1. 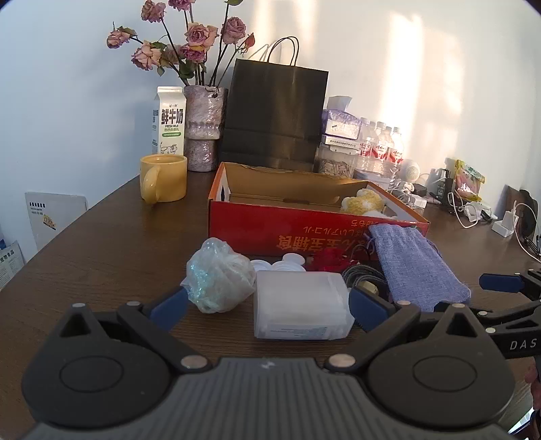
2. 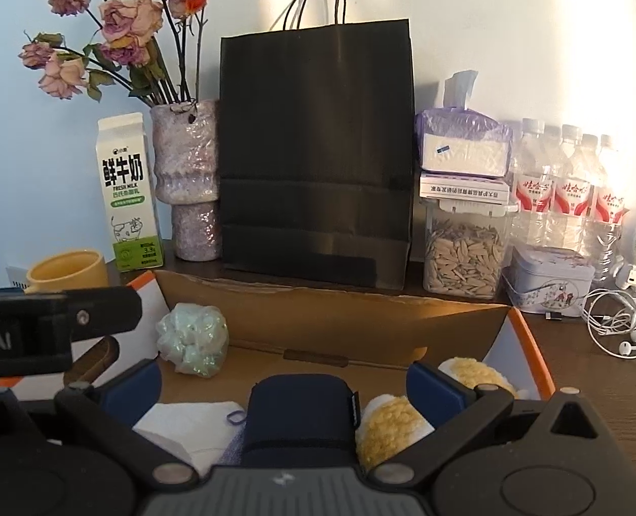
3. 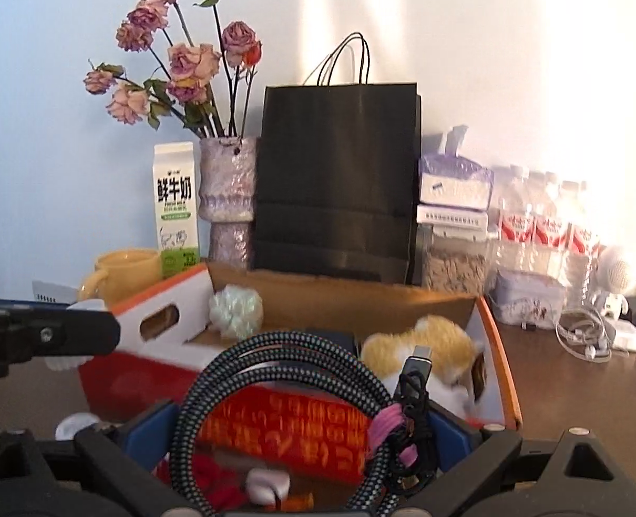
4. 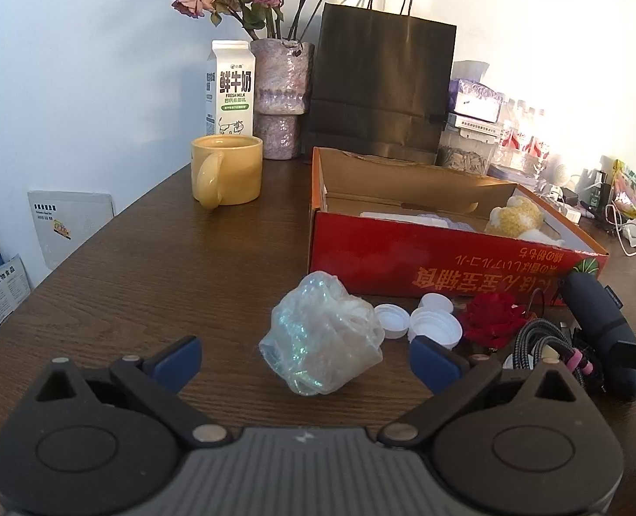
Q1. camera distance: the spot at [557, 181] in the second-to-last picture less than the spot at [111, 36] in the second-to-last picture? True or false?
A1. true

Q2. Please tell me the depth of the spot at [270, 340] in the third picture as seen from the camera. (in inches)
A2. 5.6

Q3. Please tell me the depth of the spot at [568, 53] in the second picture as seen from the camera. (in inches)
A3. 15.4

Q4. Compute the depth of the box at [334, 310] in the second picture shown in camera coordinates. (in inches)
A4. 12.1

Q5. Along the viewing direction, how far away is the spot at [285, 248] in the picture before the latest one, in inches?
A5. 25.3

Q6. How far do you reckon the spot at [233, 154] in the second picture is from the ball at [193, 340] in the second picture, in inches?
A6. 11.1

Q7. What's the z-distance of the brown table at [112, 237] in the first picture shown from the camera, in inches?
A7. 12.3

